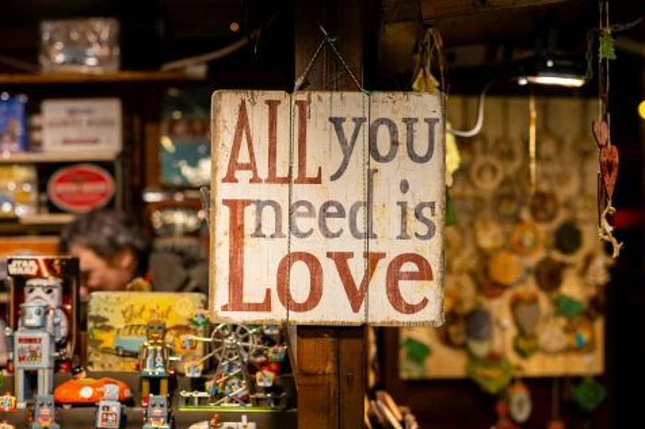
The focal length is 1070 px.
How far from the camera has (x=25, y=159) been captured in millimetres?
6077

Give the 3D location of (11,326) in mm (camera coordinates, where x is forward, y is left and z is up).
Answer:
(4054, 1194, -432)

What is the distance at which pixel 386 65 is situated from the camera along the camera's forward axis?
4.95 m

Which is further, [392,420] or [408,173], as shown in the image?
[392,420]

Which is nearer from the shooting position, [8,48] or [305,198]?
[305,198]

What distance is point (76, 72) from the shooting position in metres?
6.09

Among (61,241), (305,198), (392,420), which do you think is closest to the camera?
(305,198)

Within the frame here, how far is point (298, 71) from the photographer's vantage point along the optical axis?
328cm

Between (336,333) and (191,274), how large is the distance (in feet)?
7.68

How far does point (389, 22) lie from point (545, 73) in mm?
1154

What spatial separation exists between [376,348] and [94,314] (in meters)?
2.10

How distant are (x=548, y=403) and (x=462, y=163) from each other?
5.20ft

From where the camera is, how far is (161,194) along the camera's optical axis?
6165mm

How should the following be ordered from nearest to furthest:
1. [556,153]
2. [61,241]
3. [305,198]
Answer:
[305,198] < [61,241] < [556,153]

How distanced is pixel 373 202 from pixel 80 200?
10.8 feet

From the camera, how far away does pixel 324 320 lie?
10.5 ft

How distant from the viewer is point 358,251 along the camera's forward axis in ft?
10.5

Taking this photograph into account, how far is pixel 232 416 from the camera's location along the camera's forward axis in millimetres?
3764

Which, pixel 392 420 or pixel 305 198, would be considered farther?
pixel 392 420

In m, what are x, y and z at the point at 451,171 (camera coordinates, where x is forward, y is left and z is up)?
(4.89, -0.59, 0.20)

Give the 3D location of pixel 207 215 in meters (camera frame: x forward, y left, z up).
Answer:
(3.53, 0.38, 0.00)

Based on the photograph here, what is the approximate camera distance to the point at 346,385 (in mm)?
3293

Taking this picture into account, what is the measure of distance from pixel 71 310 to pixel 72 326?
0.06 meters
